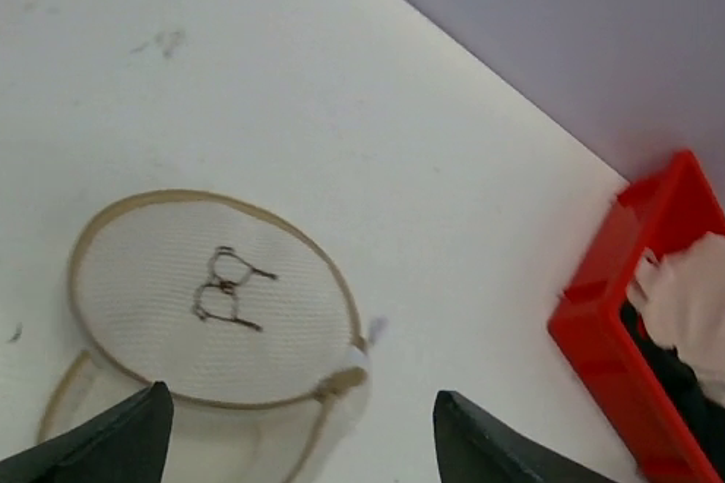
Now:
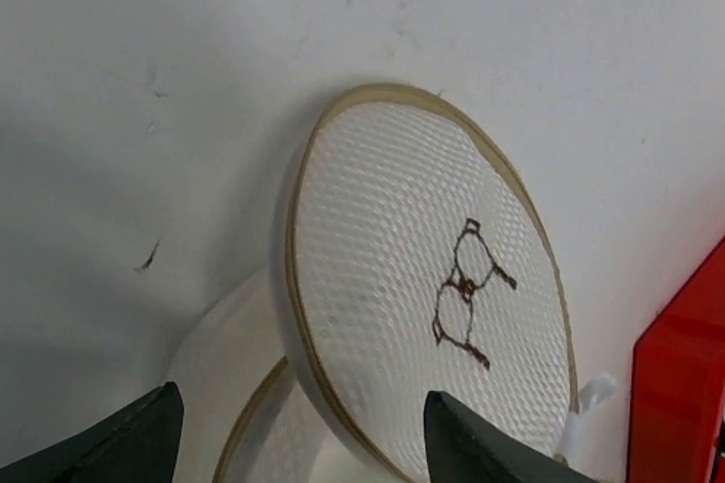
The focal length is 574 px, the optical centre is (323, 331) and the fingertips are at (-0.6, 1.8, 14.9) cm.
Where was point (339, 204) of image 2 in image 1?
[109, 264]
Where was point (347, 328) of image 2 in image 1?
[120, 326]
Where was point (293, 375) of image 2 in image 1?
[93, 363]
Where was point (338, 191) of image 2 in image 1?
[108, 258]
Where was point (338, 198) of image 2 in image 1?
[108, 261]
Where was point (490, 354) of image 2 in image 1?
[259, 321]
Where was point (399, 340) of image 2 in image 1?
[168, 324]
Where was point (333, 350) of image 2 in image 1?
[108, 337]
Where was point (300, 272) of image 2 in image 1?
[82, 305]
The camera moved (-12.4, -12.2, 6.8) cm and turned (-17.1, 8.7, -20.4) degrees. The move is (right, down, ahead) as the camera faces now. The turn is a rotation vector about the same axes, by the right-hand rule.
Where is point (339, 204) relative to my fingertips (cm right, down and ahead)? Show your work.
In image 1: (109, 264)
Lens distortion: small
Without the rotation = (109, 264) rotated by (17.1, -8.7, 20.4) degrees = (52, -35)
Parallax in x = 52 - 339 = -287 px
Pixels from centre = 52 - 323 = -271 px
Depth = (focal length * move right - pixels from centre * move ahead) / parallax = (574 * (-12.4) - (-271) * 6.8) / (-287) = (-7117.6 - (-1842.8)) / (-287) = -5274.8 / (-287) = 18.4 cm
Right of the camera = (x - centre x) * depth / focal length = (339 - 323) * 18.4 / 574 = 0.5 cm
Down from the camera = (y - centre y) * depth / focal length = (204 - 331) * 18.4 / 574 = -4.1 cm
From the fingertips = (right, down, depth) - fingertips = (0.5, -4.1, 18.4) - (-0.6, 1.8, 14.9) = (1.1, -5.9, 3.5) cm
Between the fingers? no
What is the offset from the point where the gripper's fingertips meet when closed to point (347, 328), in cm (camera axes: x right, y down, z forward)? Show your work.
In image 1: (120, 326)
Lens distortion: small
Without the rotation = (120, 326) rotated by (17.1, -8.7, 20.4) degrees = (48, 45)
Parallax in x = 48 - 347 = -299 px
Pixels from centre = 48 - 323 = -275 px
Depth = (focal length * move right - pixels from centre * move ahead) / parallax = (574 * (-12.4) - (-275) * 6.8) / (-299) = (-7117.6 - (-1870)) / (-299) = -5247.6 / (-299) = 17.6 cm
Right of the camera = (x - centre x) * depth / focal length = (347 - 323) * 17.6 / 574 = 0.7 cm
Down from the camera = (y - centre y) * depth / focal length = (328 - 331) * 17.6 / 574 = -0.1 cm
From the fingertips = (right, down, depth) - fingertips = (0.7, -0.1, 17.6) - (-0.6, 1.8, 14.9) = (1.3, -1.9, 2.7) cm
Between the fingers? no
